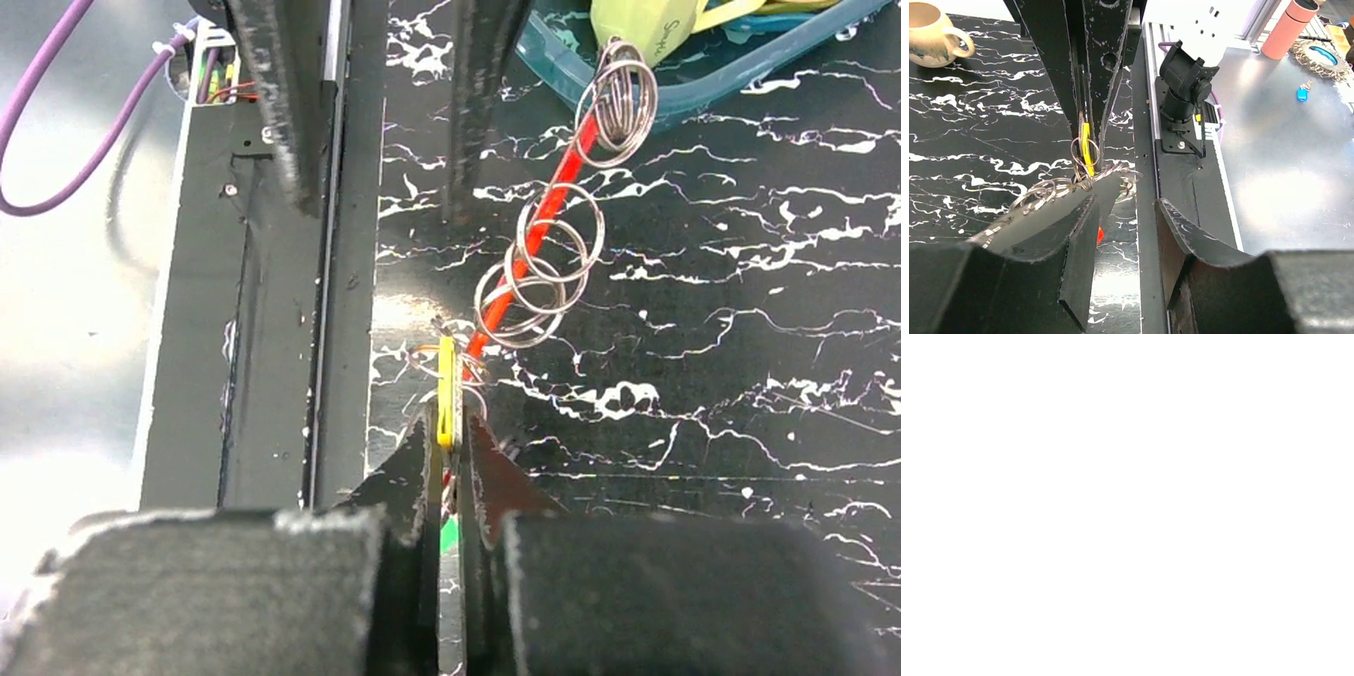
Q: distance camera the pink bottle at <1291, 27>
Measure in centimeters. Number only.
A: 64.8
Q: How far is point <960, 208> from me, looking through this camera, in centimeters? Number only.
A: 40.0
Q: How far back from the lens is point <943, 25>, in centimeters? Number only.
A: 47.4
Q: Am I right that point <1176, 101> is closer to the camera than point <1064, 58>, or not? Answer yes or no.
A: no
Q: Ranking point <963, 12> and point <1093, 209> by distance from the camera, which comes out farther?
A: point <963, 12>
Q: Depth of point <1282, 186> from the viewer, in centimeters? Number only.
A: 51.5
Q: Calculate the distance from point <1282, 186> to point <960, 208>. Measure in centimeters. Number only.
A: 55.6
Q: Please estimate how far the pink bottle at <1291, 27> lies from point <1093, 209>. Measure in centimeters. Number only.
A: 75.0
